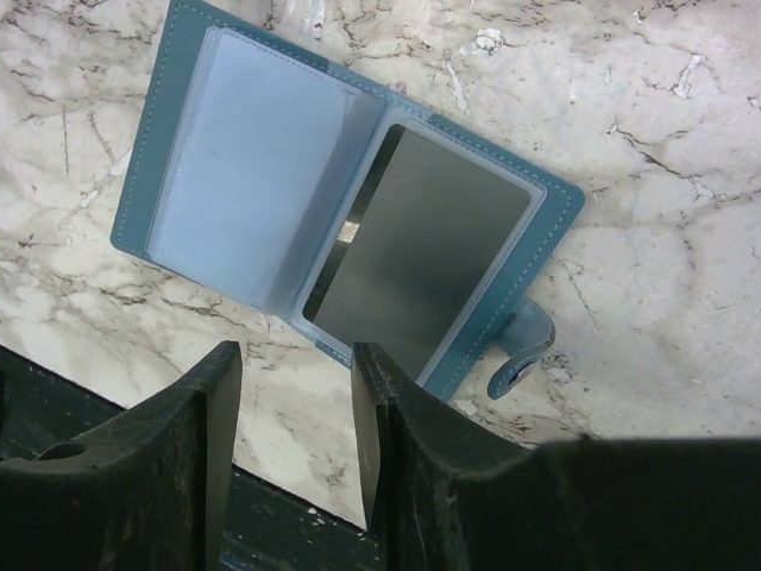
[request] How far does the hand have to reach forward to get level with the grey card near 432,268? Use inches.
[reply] 1.7
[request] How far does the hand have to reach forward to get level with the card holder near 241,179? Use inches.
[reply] 3.0
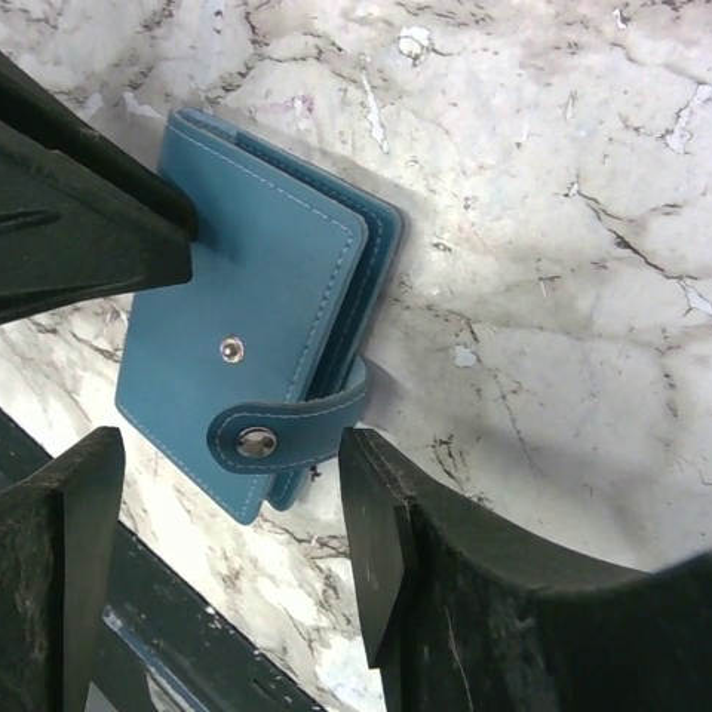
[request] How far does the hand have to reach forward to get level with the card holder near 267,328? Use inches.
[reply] 1.4
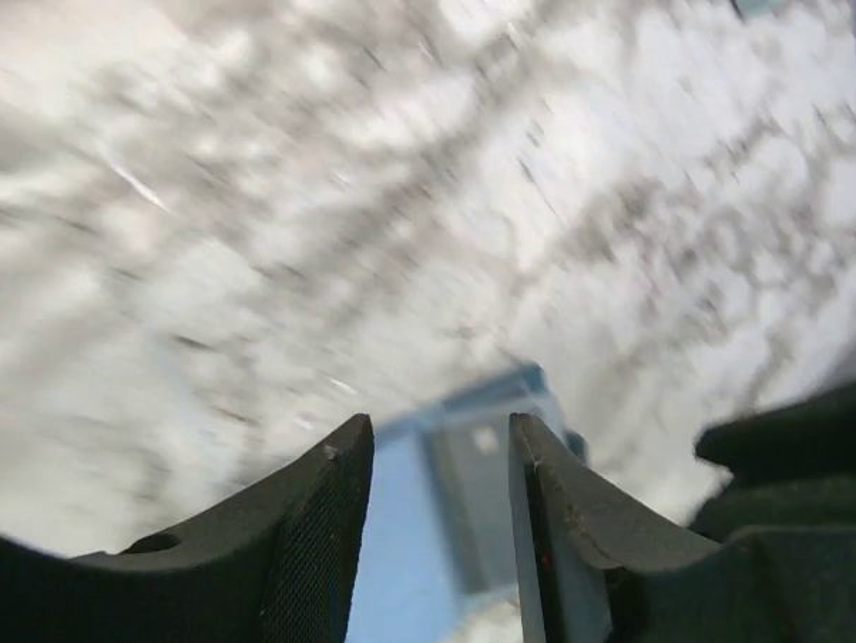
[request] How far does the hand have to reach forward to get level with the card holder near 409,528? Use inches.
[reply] 1.1
